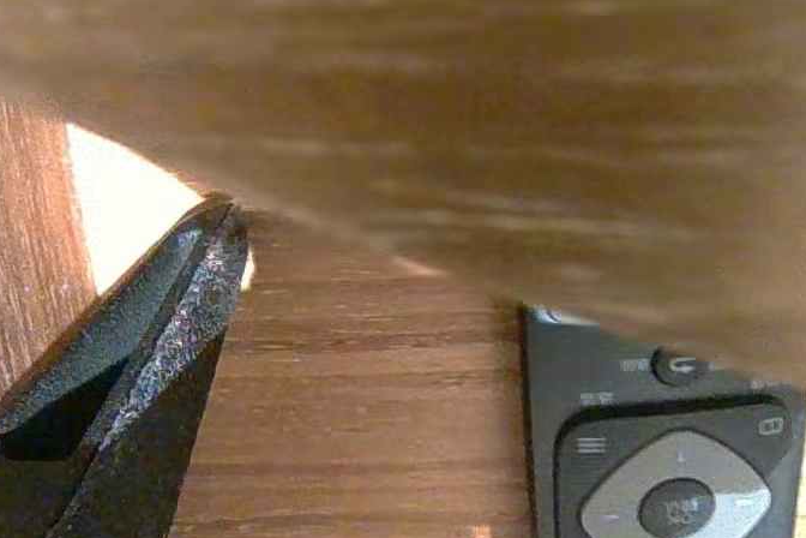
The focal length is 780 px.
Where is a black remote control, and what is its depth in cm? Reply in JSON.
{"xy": [668, 446], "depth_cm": 12.8}
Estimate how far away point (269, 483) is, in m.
0.153
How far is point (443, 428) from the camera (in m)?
0.151
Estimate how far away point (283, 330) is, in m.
0.143
